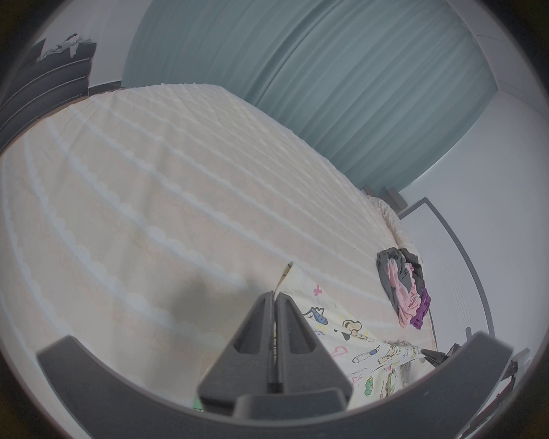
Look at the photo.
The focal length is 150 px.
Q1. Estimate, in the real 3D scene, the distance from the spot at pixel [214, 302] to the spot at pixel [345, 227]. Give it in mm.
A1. 466 mm

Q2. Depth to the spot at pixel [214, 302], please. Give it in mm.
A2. 147 mm

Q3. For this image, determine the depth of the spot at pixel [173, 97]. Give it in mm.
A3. 358 mm

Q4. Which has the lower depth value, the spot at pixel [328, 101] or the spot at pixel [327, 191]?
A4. The spot at pixel [327, 191]

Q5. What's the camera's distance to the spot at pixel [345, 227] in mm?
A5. 483 mm

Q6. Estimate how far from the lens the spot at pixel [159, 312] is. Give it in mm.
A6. 108 mm

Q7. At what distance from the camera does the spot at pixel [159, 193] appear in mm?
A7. 178 mm

